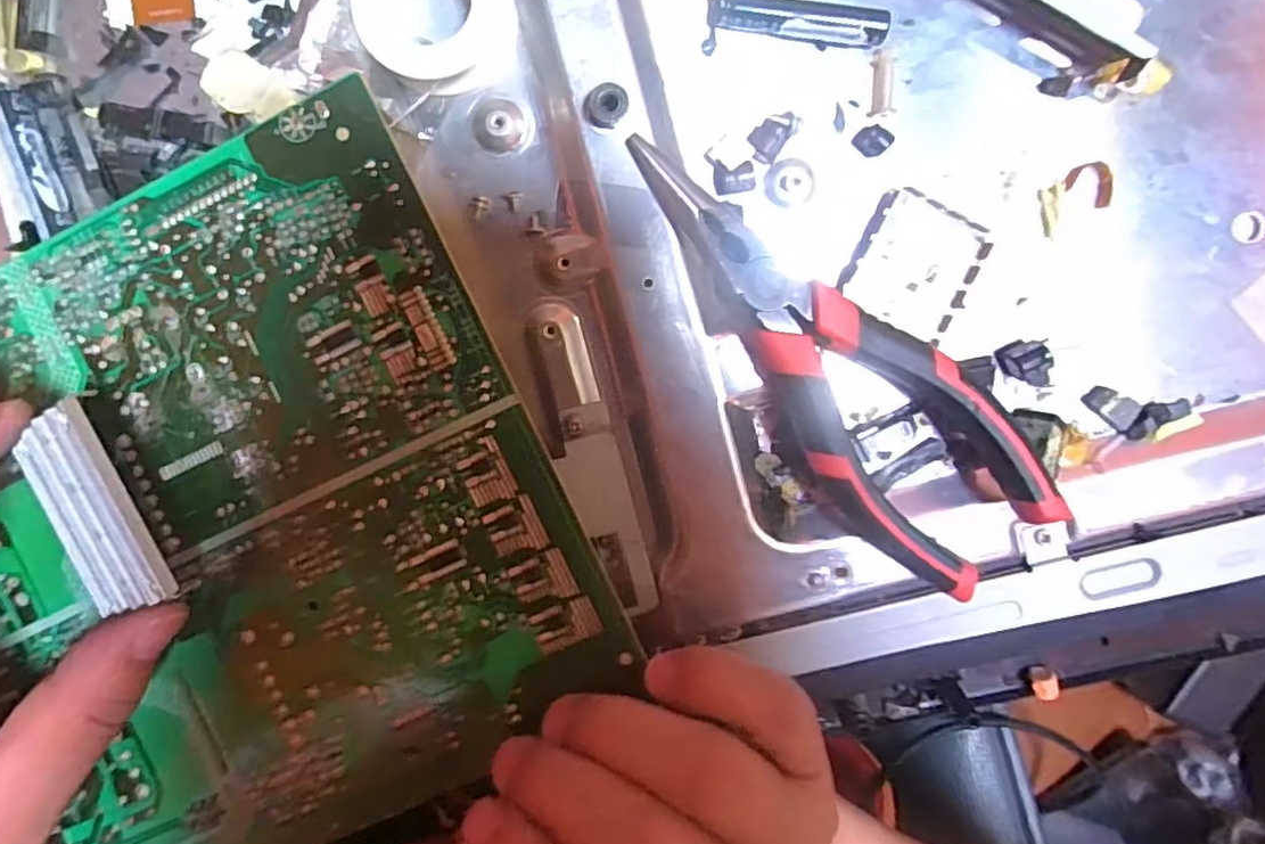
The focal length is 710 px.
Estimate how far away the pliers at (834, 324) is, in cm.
20.6
